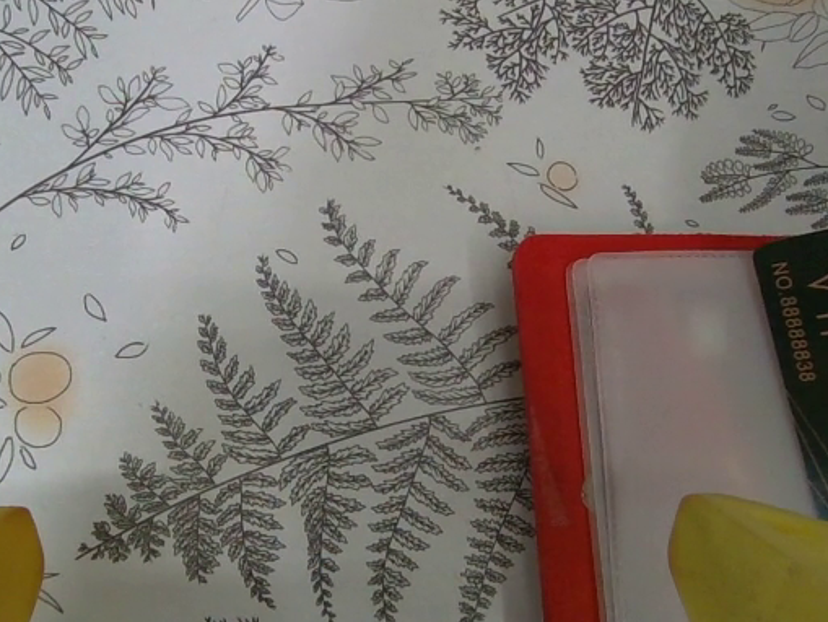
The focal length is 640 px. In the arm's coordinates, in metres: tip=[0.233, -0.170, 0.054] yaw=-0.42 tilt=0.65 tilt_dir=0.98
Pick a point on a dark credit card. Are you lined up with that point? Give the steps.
Dark credit card: pixel (812, 318)
Spot straight below the gripper: (328, 500)
Offset right in the image ≈ 0.097 m
Offset up in the image ≈ 0.035 m
Image right, in the arm's axes = (cos(yaw), sin(yaw)) = (cos(-0.42), sin(-0.42)) = (0.913, -0.408)
Image up, in the arm's axes = (-sin(yaw), cos(yaw)) = (0.408, 0.913)
Move = offset right * image right + offset up * image up = 0.097 * (0.913, -0.408) + 0.035 * (0.408, 0.913) = (0.103, -0.008) m
Target = tip + move = (0.233, -0.170) + (0.103, -0.008) = (0.336, -0.178) m
Length of the move = sqrt(0.103^2 + (-0.008)^2) = 0.103 m
Lined up (within 0.02 m)? 0.103 >= 0.02, so no
